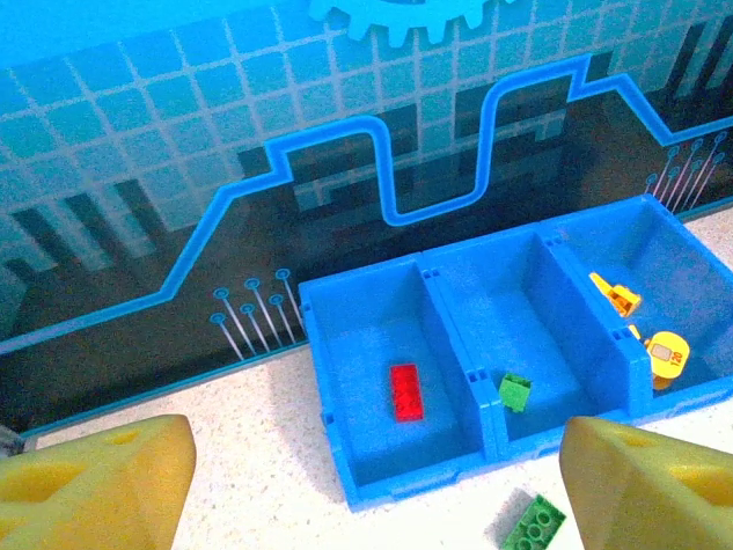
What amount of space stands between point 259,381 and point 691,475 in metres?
0.558

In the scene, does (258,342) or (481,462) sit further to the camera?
(258,342)

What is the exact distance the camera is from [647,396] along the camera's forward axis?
43.8cm

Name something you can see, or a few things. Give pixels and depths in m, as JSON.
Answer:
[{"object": "loose green lego", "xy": [533, 527], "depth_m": 0.431}, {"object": "red lego", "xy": [405, 393], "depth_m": 0.529}, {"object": "tray", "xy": [415, 482], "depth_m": 0.432}]

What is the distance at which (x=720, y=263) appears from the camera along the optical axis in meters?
0.487

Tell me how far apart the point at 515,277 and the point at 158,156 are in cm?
45.1

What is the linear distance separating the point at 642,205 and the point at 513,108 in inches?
9.14

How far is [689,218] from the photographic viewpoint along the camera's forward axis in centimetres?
69.1

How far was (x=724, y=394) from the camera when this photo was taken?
18.31 inches

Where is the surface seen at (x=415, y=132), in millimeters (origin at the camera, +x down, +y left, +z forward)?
(-142, -49, 450)

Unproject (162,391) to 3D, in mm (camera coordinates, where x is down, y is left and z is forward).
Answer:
(153, 267, 589)

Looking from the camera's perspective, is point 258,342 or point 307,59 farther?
point 258,342

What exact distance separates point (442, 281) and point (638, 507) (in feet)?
1.479

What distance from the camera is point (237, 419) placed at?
55.2cm

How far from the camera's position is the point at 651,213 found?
55.7 centimetres

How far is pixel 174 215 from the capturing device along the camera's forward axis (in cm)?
43.3

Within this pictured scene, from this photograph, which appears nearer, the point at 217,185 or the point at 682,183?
the point at 217,185

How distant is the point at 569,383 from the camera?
53.3cm
